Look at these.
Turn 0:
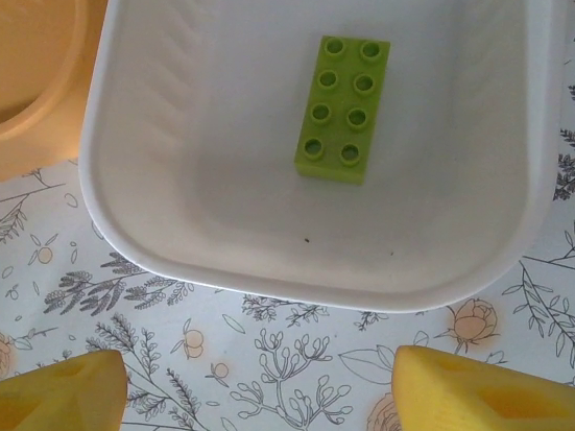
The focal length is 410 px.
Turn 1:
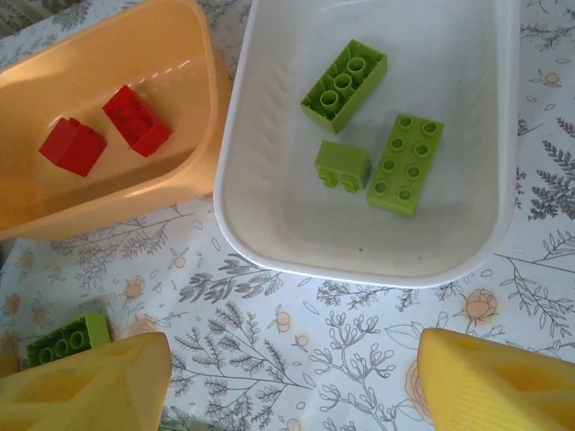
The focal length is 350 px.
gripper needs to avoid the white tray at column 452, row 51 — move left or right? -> Left
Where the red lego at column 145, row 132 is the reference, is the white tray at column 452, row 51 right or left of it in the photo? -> Right
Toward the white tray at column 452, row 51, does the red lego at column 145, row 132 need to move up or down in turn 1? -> Up
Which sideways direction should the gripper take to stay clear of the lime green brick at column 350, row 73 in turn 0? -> Left
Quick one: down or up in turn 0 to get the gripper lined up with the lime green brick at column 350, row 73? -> Up
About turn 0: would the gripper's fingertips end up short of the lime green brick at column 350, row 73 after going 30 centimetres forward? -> Nope
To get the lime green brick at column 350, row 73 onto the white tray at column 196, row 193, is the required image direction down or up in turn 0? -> Down
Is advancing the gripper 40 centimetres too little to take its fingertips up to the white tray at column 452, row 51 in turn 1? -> Nope
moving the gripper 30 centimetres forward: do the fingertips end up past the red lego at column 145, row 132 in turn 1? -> Yep
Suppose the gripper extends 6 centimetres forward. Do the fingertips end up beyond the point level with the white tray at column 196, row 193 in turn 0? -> Nope
